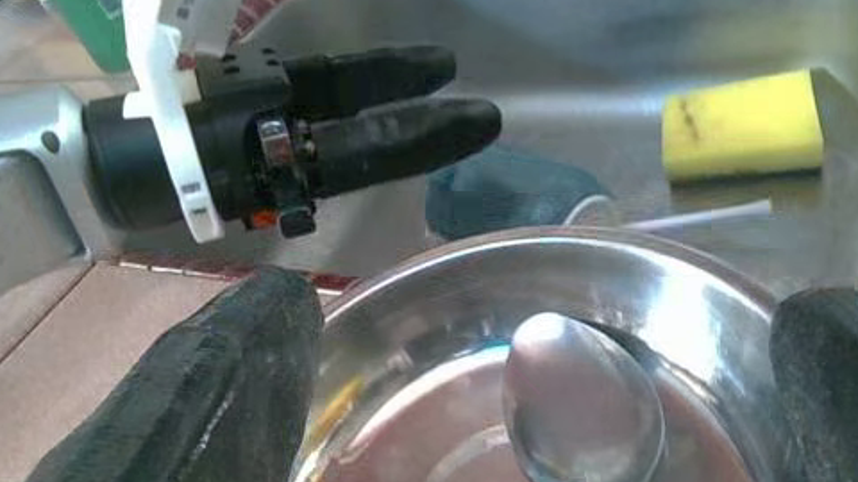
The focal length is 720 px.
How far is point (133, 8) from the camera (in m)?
0.207
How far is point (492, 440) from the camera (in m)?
0.189
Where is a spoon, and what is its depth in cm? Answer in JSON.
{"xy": [580, 400], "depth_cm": 18.2}
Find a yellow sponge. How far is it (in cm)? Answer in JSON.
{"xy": [751, 125], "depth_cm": 44.2}
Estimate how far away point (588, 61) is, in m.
0.507
